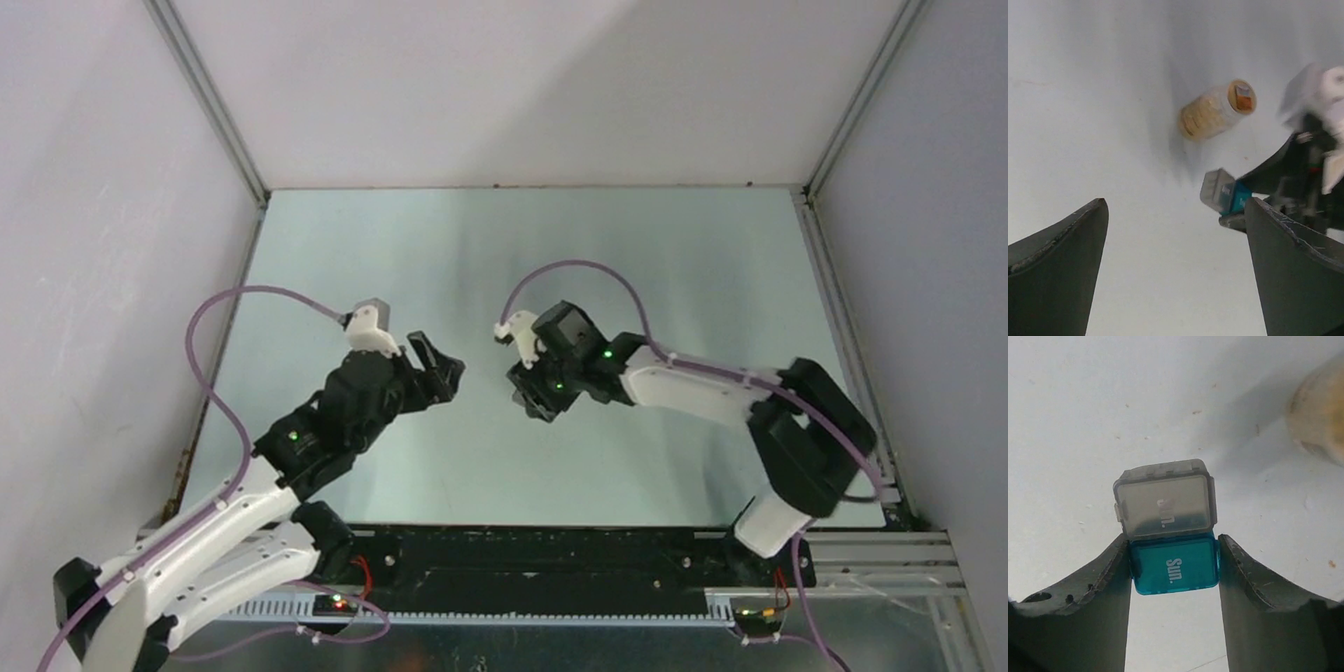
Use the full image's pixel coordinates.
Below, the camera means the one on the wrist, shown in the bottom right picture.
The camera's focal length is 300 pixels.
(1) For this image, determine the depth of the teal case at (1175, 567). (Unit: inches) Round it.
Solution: 5
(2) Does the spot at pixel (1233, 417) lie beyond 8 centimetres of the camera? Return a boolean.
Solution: True
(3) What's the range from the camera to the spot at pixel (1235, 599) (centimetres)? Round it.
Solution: 10
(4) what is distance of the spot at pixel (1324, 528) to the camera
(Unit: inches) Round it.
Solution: 7
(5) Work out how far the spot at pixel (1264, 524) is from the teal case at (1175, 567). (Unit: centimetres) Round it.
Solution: 8
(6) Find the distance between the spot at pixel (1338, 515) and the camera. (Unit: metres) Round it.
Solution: 0.19
